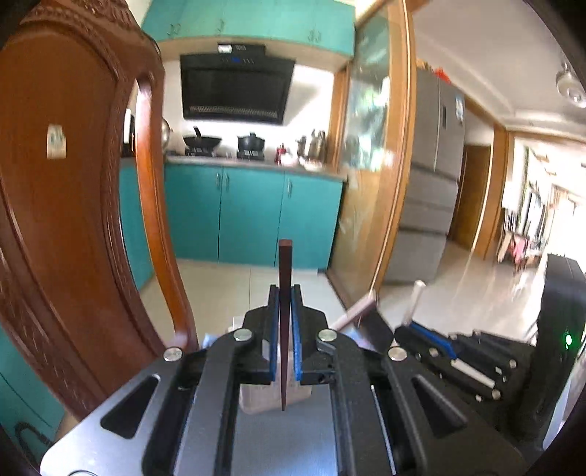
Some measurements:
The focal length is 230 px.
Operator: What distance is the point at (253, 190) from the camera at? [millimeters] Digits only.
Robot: 1464
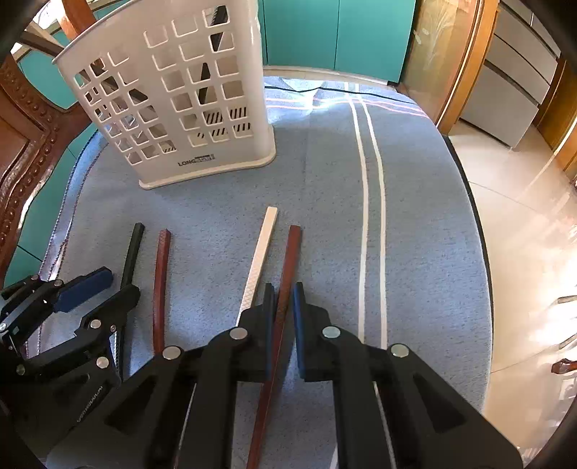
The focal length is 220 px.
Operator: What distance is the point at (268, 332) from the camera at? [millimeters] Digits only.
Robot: 84
